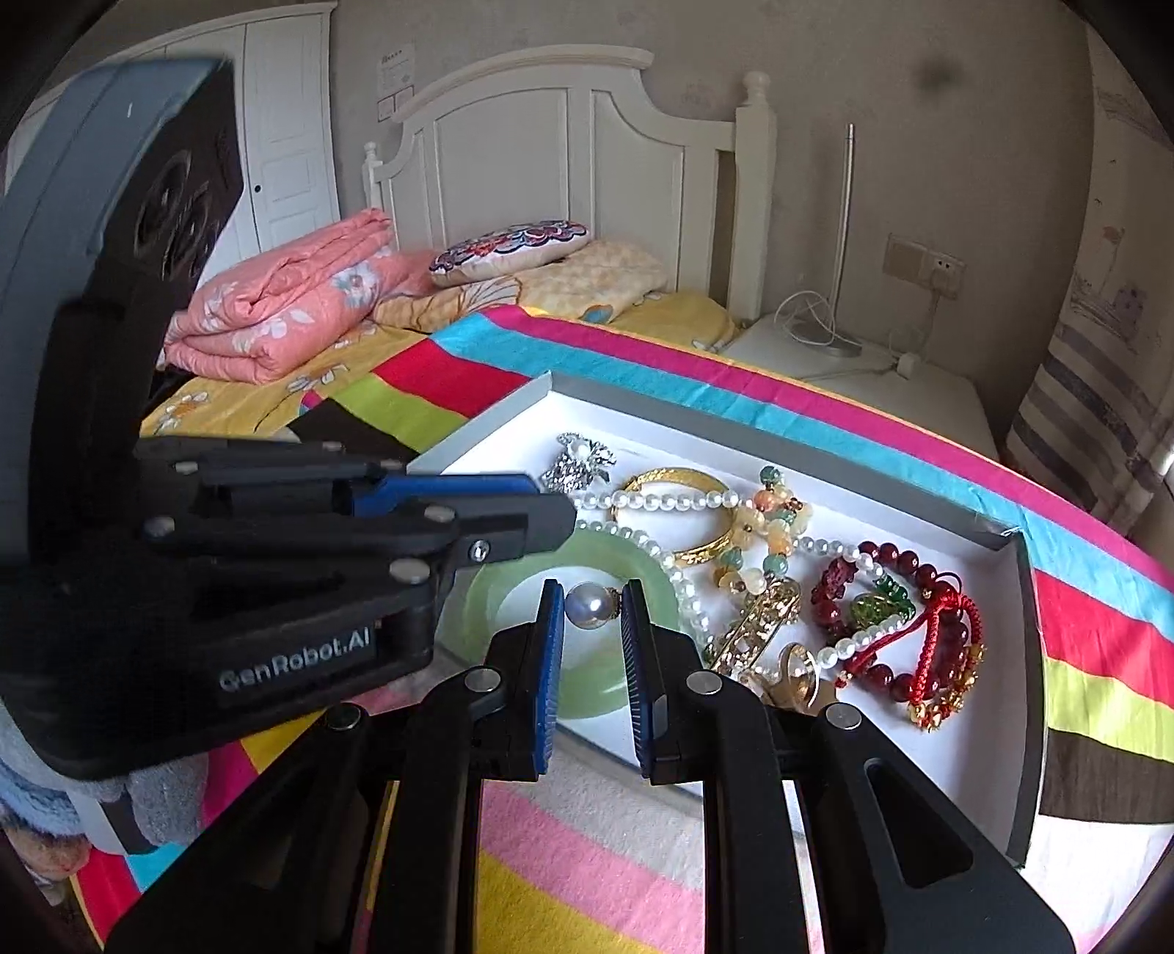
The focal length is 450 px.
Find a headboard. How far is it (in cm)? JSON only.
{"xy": [544, 130], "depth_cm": 90.8}
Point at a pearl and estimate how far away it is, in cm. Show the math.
Location: (588, 604)
Edges: (591, 582), (591, 629)
Size in pixels = 629 − 582 = 47 px
Physical size ≈ 1.3 cm
Distance = focal length × physical size ÷ size in pixels = 450 × 1.3 ÷ 47 = 12.4 cm
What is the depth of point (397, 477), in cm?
12.1
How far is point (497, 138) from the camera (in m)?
0.988
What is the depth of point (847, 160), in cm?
56.9
